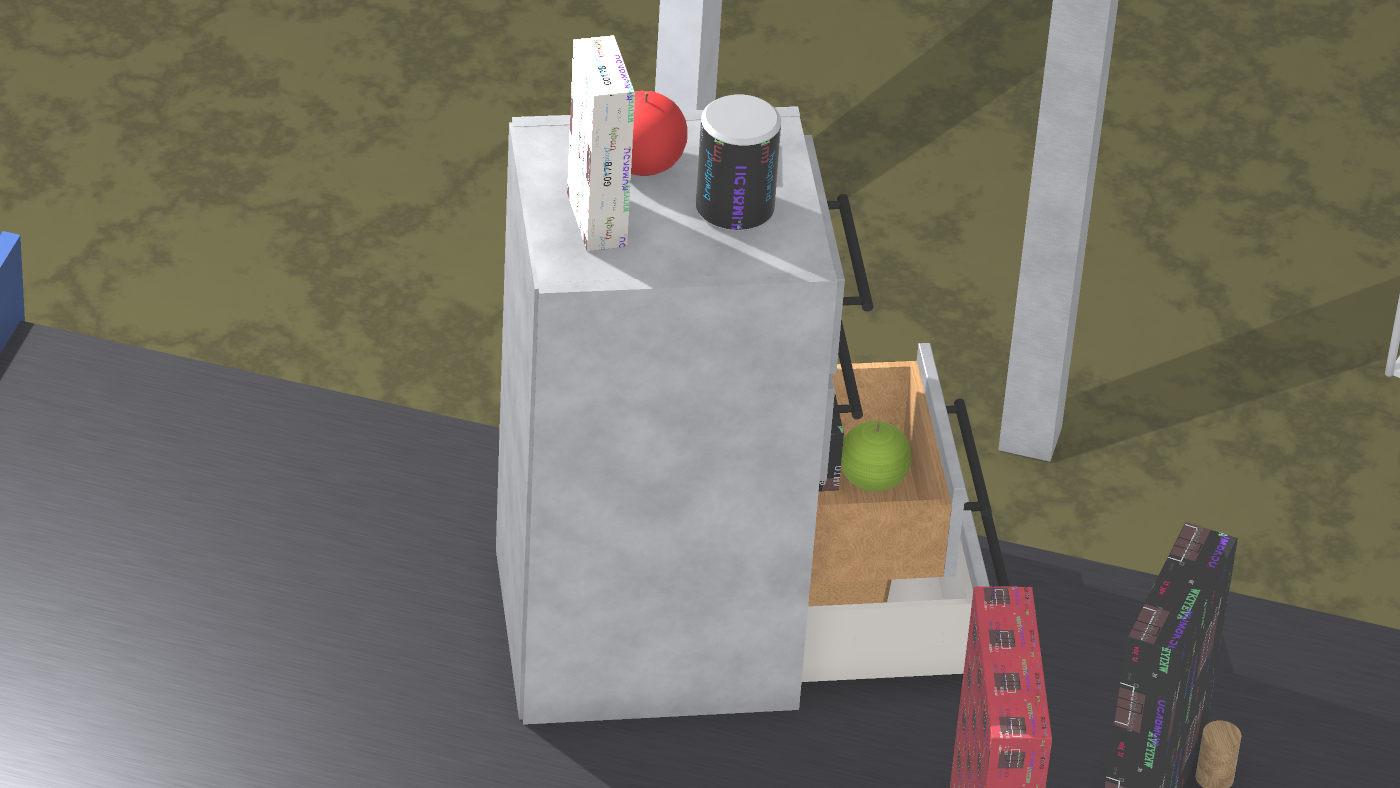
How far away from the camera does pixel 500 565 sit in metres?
4.985

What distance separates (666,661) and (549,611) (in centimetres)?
14.0

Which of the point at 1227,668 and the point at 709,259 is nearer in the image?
the point at 709,259

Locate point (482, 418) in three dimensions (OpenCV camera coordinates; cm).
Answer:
(-28.8, 3.2, 646.8)

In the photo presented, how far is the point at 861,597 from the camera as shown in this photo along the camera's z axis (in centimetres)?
489.7

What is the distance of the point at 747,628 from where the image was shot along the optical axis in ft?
15.731

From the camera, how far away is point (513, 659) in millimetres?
4882

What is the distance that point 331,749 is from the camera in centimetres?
480.5

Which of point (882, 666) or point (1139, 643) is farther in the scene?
point (882, 666)

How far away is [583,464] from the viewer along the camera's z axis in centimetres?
462.4

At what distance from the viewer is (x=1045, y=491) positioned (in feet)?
21.047

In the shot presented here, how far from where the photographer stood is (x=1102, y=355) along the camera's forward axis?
662.8cm

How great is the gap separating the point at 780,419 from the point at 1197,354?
6.925 feet

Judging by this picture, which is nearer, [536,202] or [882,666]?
[536,202]

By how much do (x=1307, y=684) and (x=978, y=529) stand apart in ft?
4.716

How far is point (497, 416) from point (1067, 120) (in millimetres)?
900

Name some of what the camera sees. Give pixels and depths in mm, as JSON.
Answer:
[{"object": "box", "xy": [600, 142], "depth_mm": 4444}]

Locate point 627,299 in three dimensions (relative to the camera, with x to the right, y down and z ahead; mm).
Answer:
(-67, -87, 4495)
